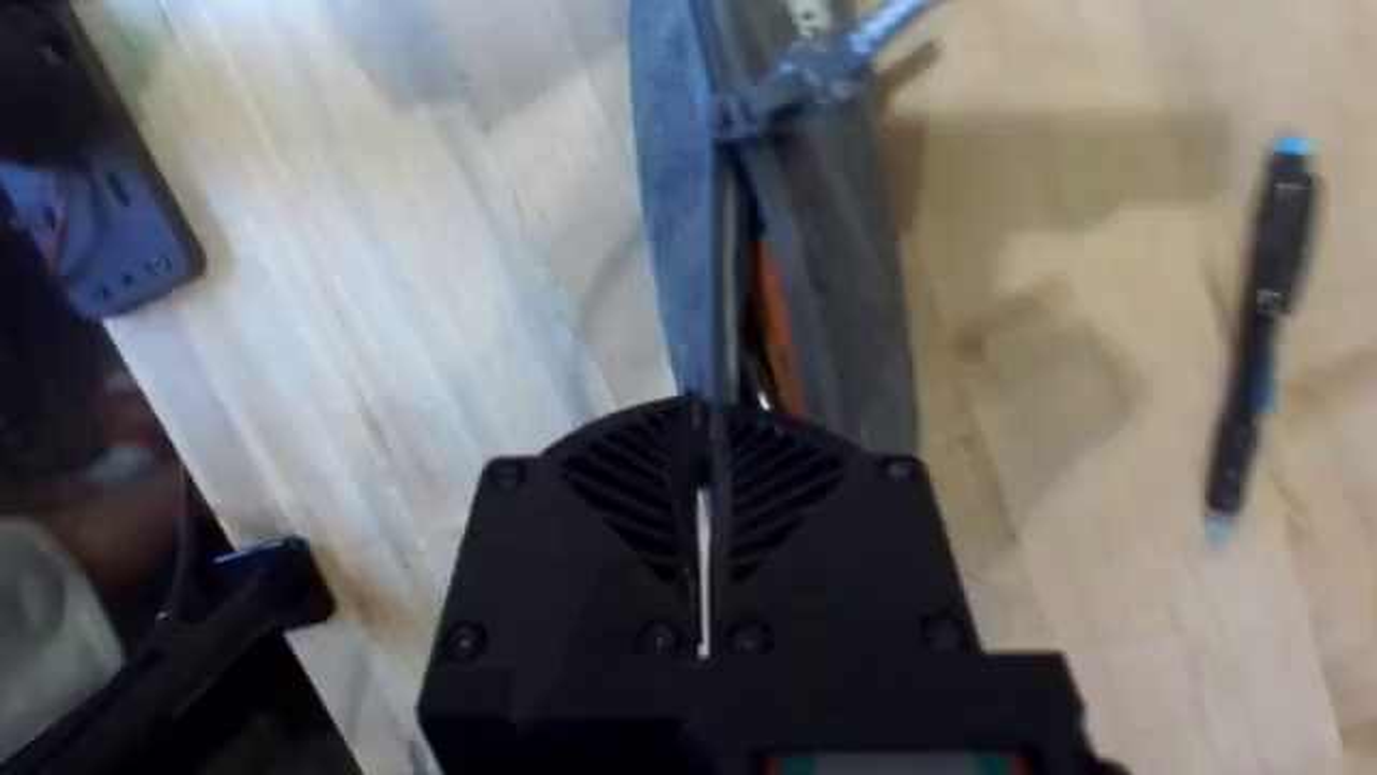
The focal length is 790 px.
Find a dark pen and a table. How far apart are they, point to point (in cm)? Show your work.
Dark pen: pixel (1261, 323), depth ≈ 27.8 cm
Table: pixel (431, 323), depth ≈ 34.0 cm
Gap across the image ≈ 31.5 cm
Depth gap = 34.0 - 27.8 = 6.2 cm
Distance = √(gap across the image² + depth gap²) = √(31.5² + 6.2²) = 32.1 cm
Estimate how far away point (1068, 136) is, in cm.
27.8
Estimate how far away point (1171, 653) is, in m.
0.316
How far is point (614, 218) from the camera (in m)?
0.315
